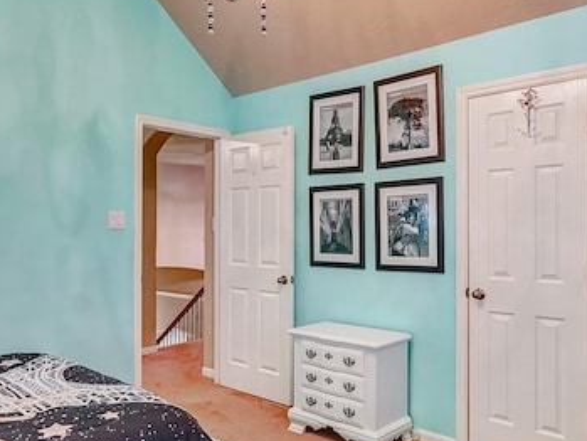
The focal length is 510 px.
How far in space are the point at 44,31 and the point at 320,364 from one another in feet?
8.73

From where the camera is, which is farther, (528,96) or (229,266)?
(229,266)

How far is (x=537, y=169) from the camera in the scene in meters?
2.73

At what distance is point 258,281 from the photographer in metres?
3.92

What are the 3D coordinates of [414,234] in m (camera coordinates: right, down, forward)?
(0.75, 0.09, 3.18)

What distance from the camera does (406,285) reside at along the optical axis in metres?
3.23

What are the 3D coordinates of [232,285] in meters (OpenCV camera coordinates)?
(-0.50, 0.53, 4.09)

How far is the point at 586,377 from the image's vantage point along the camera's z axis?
255 cm

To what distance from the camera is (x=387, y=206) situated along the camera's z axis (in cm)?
331

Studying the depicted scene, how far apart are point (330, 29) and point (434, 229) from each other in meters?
1.44

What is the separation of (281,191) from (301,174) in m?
0.20

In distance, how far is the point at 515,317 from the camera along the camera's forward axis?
2.79m

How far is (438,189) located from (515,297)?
2.46 feet

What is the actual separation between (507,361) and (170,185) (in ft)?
23.1

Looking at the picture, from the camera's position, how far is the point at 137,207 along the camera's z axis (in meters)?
3.48

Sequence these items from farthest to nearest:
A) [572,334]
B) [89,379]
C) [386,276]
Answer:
[386,276], [572,334], [89,379]

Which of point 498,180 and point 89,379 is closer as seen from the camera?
point 89,379

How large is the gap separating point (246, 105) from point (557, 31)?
7.45 ft

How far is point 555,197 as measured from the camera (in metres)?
2.67

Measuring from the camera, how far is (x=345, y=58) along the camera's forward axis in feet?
11.3

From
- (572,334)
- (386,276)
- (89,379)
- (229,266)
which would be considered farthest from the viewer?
(229,266)

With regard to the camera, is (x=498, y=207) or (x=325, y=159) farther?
(x=325, y=159)

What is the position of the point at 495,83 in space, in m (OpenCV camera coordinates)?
(1.12, -0.76, 2.87)
